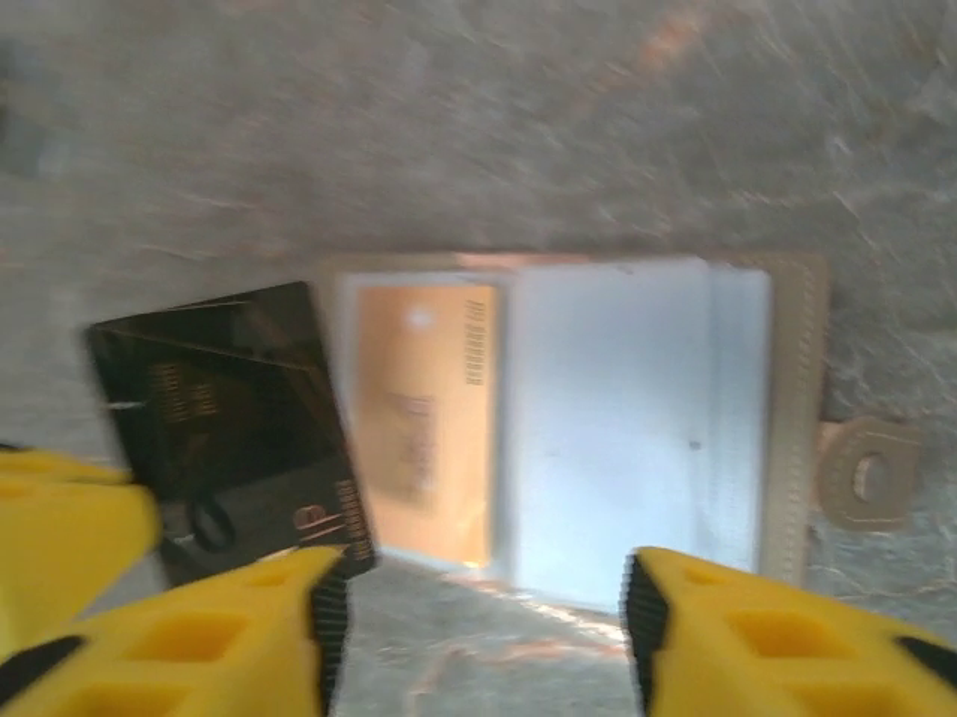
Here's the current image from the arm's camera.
### Always grabbing the leftmost remaining item in view, which of the orange card at (426, 426) or the black card at (232, 426) gets picked second?
the orange card

### If the robot turned its wrist camera as little as possible so that the card holder at (643, 404) ended up dead centre, would it turn right or left?
right

### From this camera angle, which side of the black card at (232, 426) should you search to find the orange card at (426, 426): left or right?
right

